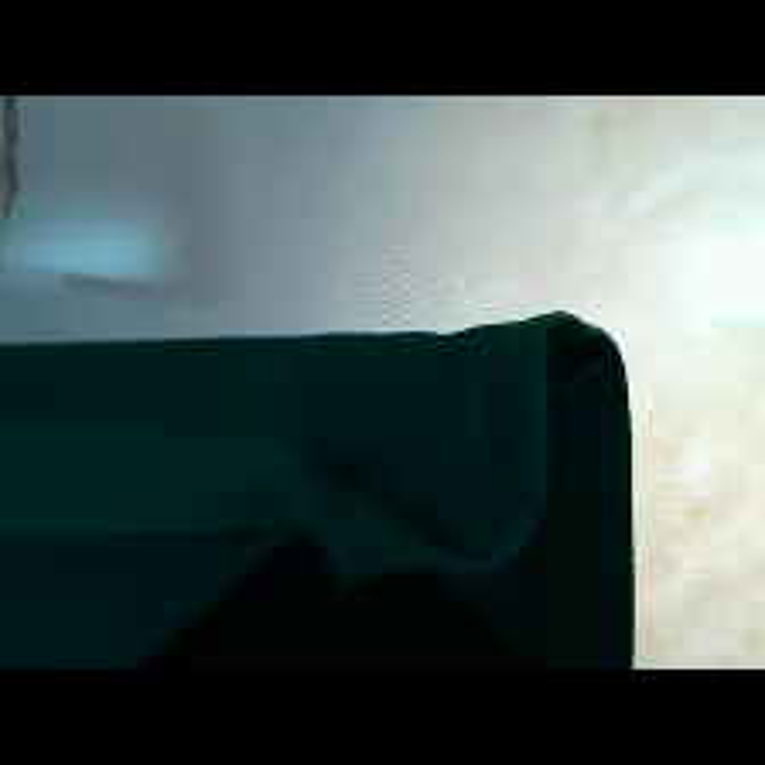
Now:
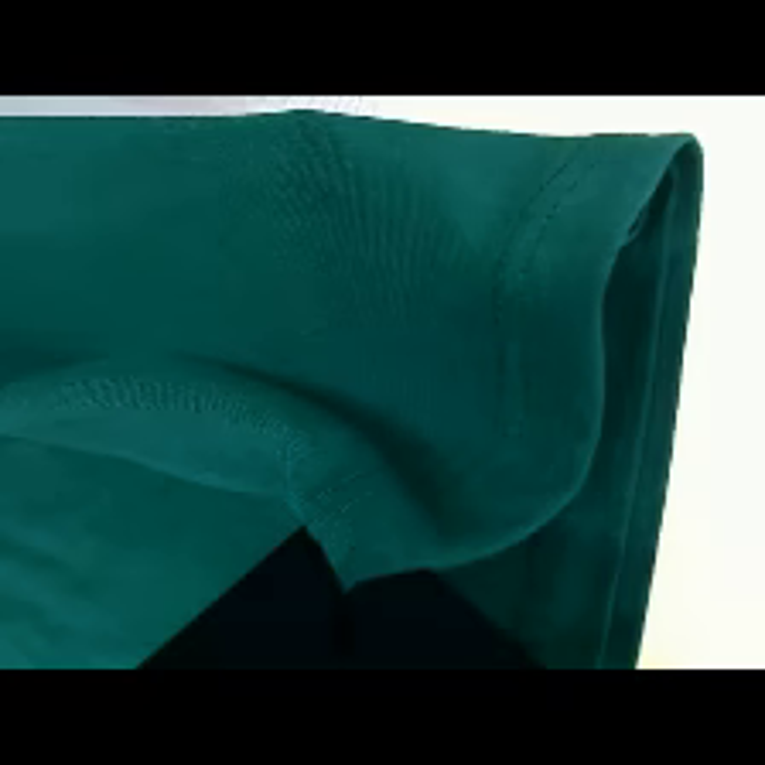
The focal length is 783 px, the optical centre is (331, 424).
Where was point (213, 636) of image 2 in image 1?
on the gripper
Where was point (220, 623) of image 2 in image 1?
on the gripper
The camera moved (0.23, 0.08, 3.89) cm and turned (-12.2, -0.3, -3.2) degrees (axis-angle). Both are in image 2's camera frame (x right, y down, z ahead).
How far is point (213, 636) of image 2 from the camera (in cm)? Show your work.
Same point in image 1: it moves with the camera, so can't triangulate
Depth ≈ 14.5 cm
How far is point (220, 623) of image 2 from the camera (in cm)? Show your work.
Same point in image 1: it moves with the camera, so can't triangulate
Depth ≈ 15.0 cm
